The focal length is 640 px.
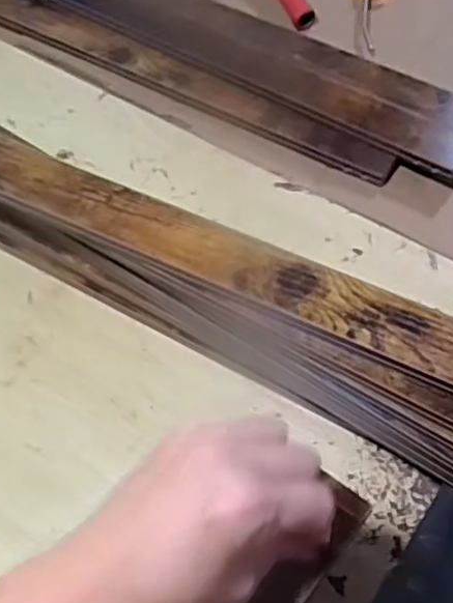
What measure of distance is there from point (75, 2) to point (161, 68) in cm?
15.5

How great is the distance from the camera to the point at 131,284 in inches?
21.68

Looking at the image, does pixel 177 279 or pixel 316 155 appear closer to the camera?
pixel 177 279

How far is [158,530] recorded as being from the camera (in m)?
0.24

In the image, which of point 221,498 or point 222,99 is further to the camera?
point 222,99

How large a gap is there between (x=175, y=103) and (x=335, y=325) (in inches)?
16.33

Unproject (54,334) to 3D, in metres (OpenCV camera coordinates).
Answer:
(-0.158, 0.033, 0.608)

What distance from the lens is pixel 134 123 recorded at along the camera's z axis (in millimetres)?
737

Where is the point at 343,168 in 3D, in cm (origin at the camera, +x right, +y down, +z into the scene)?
(11.9, -13.0, 66.6)

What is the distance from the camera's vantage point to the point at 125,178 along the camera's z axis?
0.68 meters

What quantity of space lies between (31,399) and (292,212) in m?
0.30

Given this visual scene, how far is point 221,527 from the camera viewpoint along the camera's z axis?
0.24m

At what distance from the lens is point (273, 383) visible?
0.53 m

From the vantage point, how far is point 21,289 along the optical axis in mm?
638

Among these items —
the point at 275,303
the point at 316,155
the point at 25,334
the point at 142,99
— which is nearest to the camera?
the point at 275,303

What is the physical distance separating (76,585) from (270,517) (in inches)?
3.13

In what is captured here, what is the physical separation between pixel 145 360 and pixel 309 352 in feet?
0.62

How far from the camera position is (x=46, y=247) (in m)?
0.61

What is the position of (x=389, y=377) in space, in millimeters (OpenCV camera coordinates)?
(107, 50, 413)

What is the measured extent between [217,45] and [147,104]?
10.2 centimetres

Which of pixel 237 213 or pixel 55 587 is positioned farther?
pixel 237 213

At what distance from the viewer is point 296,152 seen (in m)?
0.68

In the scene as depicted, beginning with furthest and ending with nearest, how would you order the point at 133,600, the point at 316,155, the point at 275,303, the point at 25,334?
the point at 316,155 → the point at 25,334 → the point at 275,303 → the point at 133,600
